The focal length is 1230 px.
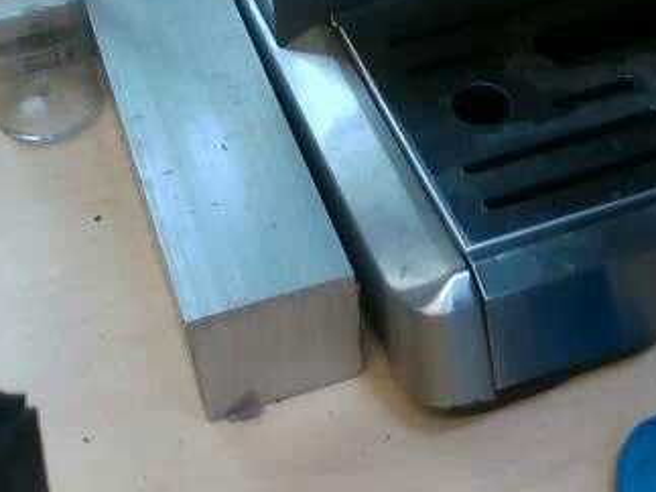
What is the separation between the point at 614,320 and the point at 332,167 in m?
0.097

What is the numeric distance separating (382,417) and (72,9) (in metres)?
0.183

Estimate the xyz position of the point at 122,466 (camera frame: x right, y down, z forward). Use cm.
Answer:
(-6.2, 6.7, 37.8)

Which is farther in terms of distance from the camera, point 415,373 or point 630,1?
point 630,1

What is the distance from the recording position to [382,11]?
0.417 m

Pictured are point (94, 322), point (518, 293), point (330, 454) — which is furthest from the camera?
point (94, 322)

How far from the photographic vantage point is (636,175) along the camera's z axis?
36.5 centimetres

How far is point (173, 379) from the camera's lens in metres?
0.396

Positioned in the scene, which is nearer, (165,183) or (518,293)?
(518,293)

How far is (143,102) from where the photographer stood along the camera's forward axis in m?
0.407

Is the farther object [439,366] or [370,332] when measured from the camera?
[370,332]

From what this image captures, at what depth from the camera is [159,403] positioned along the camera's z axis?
39.1 centimetres

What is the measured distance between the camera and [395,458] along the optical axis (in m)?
0.373

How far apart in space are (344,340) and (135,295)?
8.4cm

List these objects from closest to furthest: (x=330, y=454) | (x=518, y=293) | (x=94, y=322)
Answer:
(x=518, y=293) < (x=330, y=454) < (x=94, y=322)

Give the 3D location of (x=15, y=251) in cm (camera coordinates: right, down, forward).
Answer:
(-11.0, 0.2, 43.6)

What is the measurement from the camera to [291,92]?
0.406 metres

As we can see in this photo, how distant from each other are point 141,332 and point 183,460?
5.1 centimetres

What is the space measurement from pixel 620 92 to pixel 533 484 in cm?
12.6

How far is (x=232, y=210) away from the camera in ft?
1.224

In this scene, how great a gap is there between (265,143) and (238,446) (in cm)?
9.5

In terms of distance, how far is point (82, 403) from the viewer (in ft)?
1.291

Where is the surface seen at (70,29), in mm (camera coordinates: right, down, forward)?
(-92, -77, 440)
